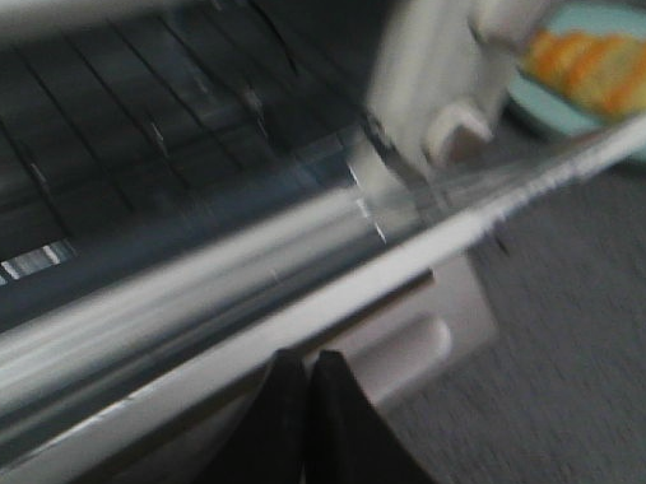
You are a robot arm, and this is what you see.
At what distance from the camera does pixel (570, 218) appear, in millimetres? Pixel (570, 218) has a depth from the camera of 337 mm.
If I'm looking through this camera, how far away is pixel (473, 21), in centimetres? The camera is separated from pixel (473, 21) by 24.1 cm.
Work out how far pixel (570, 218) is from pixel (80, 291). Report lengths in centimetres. The distance of pixel (570, 218) from pixel (80, 291) is about 24.5 cm.
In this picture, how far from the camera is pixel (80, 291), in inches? Seen from the camera, pixel (80, 291) lies at a depth of 9.5 in.
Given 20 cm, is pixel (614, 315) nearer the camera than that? no
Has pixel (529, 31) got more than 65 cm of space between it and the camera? no
